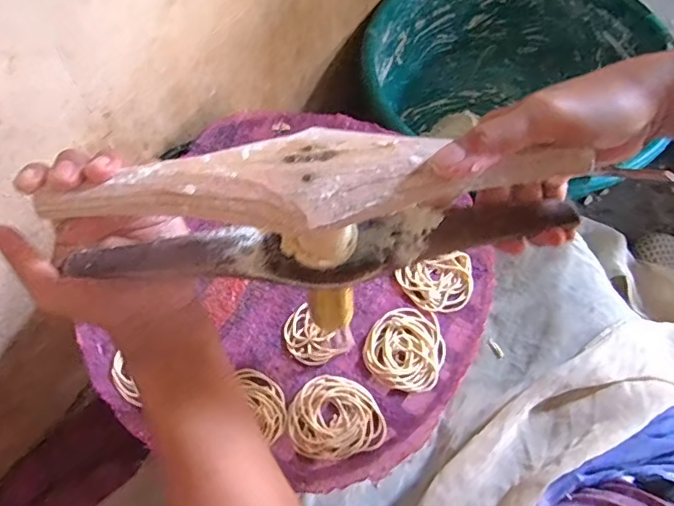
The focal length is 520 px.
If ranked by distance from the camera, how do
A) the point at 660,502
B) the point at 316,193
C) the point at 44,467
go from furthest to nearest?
the point at 44,467 → the point at 660,502 → the point at 316,193

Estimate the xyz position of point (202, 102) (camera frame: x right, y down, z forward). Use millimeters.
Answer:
(-145, -162, 565)

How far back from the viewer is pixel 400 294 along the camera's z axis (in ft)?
1.562

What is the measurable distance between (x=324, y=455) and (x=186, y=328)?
15.8cm

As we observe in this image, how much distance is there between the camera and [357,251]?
333mm

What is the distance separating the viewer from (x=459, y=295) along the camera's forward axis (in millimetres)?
473

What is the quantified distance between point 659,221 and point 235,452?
0.781 m

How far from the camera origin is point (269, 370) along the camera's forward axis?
1.461 feet

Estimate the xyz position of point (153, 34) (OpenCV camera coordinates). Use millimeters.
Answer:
(-164, -194, 466)

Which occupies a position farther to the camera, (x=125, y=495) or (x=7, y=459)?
(x=7, y=459)

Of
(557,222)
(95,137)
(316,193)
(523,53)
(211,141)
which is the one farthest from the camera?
(523,53)

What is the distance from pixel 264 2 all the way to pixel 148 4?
0.520ft

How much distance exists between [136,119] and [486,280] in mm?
359

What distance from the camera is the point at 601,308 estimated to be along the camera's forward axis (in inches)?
22.11

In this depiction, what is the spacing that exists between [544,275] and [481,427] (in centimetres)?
19.7

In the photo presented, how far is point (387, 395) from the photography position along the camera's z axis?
1.421ft

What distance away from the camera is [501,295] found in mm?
599

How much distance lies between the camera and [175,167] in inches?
11.31

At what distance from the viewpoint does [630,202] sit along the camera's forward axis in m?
0.838

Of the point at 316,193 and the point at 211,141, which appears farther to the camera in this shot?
the point at 211,141

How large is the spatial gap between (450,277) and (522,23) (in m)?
0.633

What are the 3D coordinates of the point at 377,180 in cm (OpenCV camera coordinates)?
(2.1, -3.7, 27.1)

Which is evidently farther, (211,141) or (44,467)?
(44,467)
